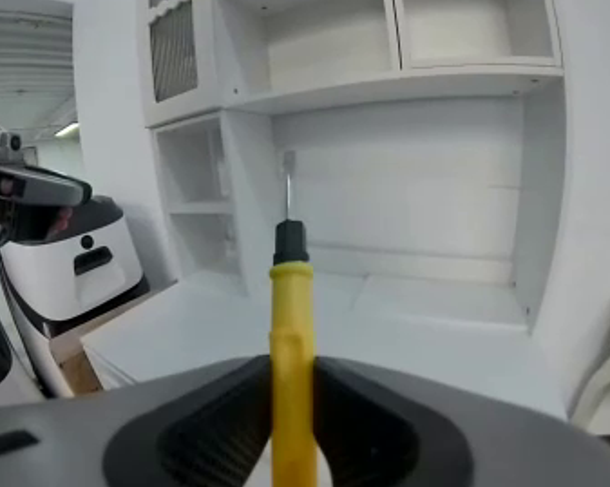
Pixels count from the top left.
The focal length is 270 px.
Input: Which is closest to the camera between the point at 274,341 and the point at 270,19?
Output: The point at 274,341
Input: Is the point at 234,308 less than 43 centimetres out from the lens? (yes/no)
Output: No
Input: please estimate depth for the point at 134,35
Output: 89.9 centimetres
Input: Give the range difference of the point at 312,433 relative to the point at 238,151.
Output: -56.1 centimetres
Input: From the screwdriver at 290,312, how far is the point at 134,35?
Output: 144.1 centimetres
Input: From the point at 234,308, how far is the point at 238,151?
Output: 41.3 centimetres
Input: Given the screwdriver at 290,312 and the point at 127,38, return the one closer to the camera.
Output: The screwdriver at 290,312
